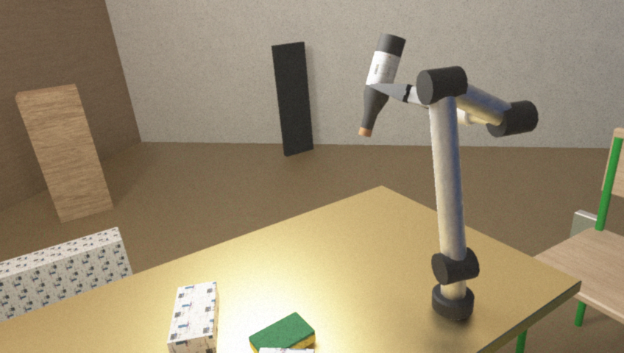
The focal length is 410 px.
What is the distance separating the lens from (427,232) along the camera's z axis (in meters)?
1.034

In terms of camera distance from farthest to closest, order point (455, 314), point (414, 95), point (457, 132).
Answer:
point (414, 95), point (455, 314), point (457, 132)

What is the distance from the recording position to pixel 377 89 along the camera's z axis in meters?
0.903

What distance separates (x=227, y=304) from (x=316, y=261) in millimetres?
225

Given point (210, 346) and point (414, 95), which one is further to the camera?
point (414, 95)

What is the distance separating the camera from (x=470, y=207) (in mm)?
2699

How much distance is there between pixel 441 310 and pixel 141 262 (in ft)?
6.852

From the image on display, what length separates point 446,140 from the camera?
0.681 metres

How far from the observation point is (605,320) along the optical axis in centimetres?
171.4

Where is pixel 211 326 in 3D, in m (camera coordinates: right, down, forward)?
(-0.178, 0.267, 0.723)

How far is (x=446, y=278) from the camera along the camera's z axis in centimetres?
71.8

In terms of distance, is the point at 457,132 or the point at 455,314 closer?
the point at 457,132

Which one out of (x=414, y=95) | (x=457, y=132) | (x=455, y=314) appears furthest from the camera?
(x=414, y=95)

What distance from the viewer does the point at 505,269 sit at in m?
0.872

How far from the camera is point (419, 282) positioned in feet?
2.806

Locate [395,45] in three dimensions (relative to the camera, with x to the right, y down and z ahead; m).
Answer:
(0.184, -0.290, 0.899)

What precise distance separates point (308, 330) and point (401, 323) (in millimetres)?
173

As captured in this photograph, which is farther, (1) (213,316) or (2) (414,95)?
(2) (414,95)

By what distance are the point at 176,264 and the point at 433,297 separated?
0.603 m

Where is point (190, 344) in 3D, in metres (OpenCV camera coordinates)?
(-0.209, 0.291, 0.705)

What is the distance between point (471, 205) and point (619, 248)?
1.312 m

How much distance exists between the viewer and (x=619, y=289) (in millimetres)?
1224

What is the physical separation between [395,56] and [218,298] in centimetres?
64.5
